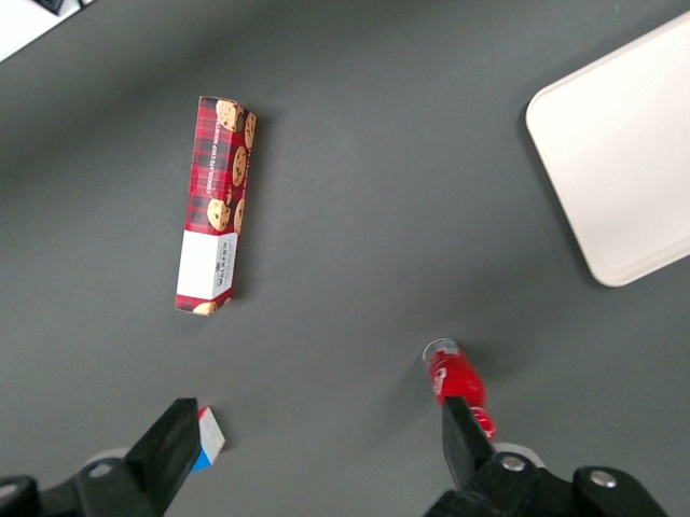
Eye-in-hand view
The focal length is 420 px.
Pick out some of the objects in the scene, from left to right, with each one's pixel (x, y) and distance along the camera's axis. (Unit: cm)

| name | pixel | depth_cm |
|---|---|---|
| red cookie box | [224, 130] | 43.9 |
| red bottle | [449, 367] | 48.4 |
| white tray | [611, 136] | 50.7 |

